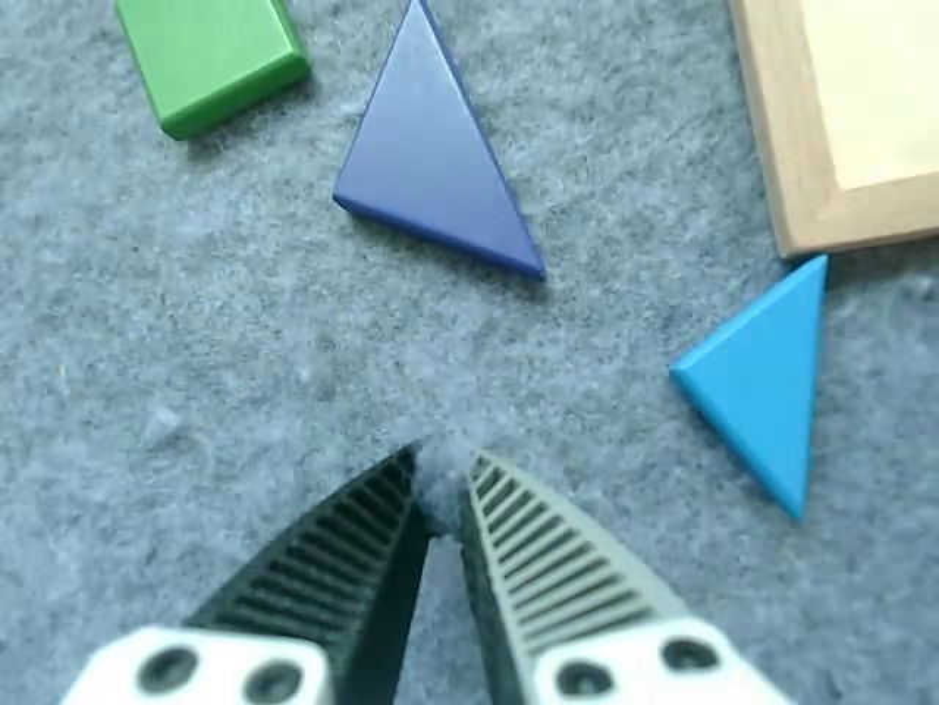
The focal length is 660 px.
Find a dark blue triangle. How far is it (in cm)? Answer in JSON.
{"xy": [432, 153], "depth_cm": 13.2}
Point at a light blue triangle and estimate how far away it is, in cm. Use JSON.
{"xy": [763, 373], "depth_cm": 11.7}
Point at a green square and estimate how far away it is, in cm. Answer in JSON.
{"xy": [212, 50], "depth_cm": 14.2}
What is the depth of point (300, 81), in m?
0.15
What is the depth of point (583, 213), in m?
0.13
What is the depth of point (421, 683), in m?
0.13
